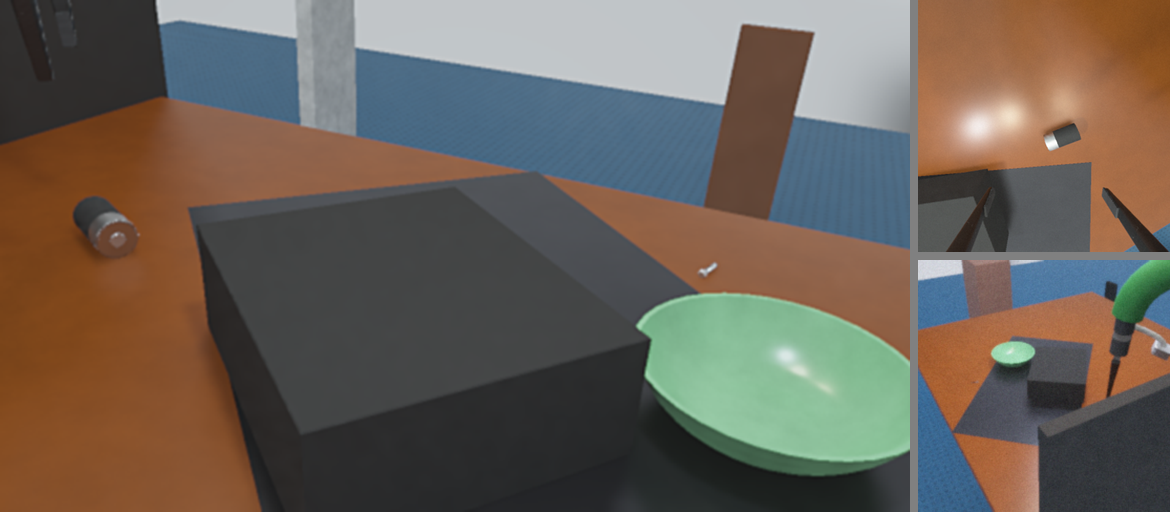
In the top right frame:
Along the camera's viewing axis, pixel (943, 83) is 25.6 centimetres out.
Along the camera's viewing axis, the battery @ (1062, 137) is 26.8 centimetres out.
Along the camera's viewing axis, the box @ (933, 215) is 24.6 centimetres out.
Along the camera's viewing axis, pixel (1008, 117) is 28.3 centimetres out.
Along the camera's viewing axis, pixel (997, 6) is 22.8 centimetres out.
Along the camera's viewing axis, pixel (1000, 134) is 29.2 centimetres out.
